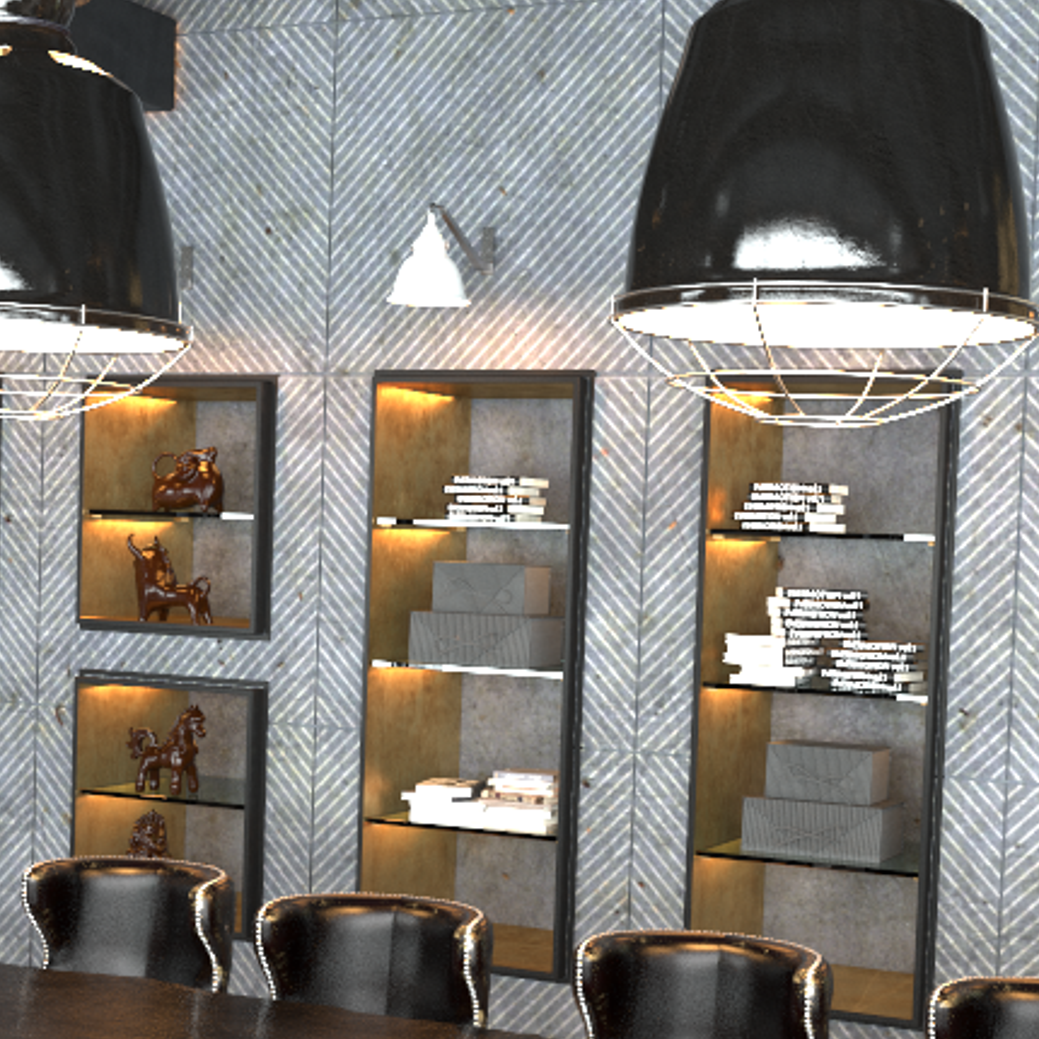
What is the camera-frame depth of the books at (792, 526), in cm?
626.8
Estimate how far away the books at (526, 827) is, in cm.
662.5
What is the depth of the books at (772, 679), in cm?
628.2
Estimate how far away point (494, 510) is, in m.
6.669
